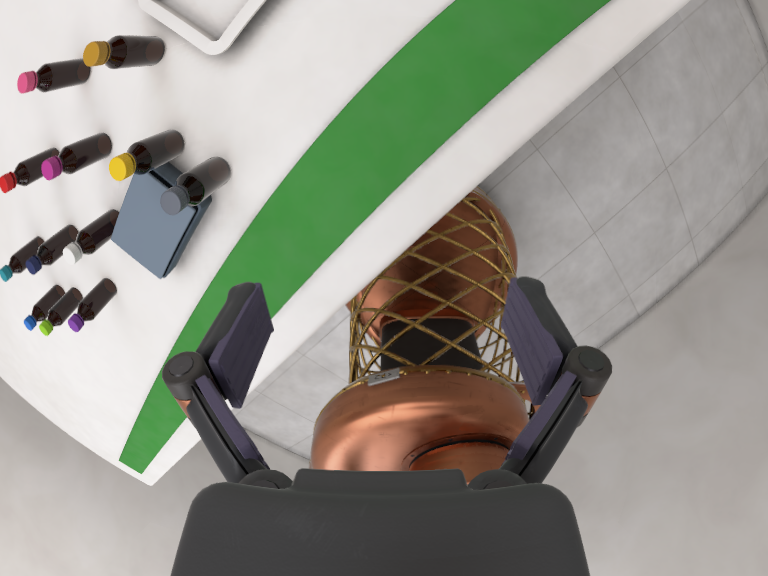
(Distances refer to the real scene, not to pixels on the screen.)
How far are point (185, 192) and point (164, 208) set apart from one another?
0.022 m

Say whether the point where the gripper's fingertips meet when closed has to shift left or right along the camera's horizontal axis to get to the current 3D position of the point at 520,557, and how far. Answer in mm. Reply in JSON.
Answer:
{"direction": "right", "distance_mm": 20}

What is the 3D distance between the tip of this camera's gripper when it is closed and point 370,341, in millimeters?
1271

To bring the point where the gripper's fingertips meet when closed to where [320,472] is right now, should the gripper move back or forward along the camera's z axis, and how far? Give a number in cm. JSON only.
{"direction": "back", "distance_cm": 7.8}

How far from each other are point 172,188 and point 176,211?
0.020 metres

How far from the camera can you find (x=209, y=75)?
0.261m

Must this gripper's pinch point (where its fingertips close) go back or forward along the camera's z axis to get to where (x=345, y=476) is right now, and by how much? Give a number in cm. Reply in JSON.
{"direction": "back", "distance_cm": 7.9}

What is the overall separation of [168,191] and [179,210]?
0.019 meters

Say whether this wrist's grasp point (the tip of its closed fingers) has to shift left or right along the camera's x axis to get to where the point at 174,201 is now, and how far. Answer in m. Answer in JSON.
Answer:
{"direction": "left", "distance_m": 0.169}

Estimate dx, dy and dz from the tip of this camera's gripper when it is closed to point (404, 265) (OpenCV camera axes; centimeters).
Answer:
(5.6, -6.9, 82.0)

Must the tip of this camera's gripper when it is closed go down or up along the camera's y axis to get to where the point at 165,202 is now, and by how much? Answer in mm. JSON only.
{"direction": "up", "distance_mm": 76}

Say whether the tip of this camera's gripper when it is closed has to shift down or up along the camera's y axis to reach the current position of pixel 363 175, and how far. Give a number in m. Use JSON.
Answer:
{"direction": "up", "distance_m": 0.113}

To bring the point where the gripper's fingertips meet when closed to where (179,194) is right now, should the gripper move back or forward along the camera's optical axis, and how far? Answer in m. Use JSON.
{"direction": "forward", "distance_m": 0.102}

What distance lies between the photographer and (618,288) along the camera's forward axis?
1.222m

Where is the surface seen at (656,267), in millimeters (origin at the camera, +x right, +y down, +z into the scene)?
(1162, -87, 1158)

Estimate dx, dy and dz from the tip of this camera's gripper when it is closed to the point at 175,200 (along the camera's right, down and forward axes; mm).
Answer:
(-168, -76, 101)

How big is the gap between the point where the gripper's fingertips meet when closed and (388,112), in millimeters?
220

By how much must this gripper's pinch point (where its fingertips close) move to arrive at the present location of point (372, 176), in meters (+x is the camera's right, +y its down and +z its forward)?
(-0.012, -0.112, 0.182)

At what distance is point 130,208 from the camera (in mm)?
298

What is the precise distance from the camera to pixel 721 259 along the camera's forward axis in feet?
3.389
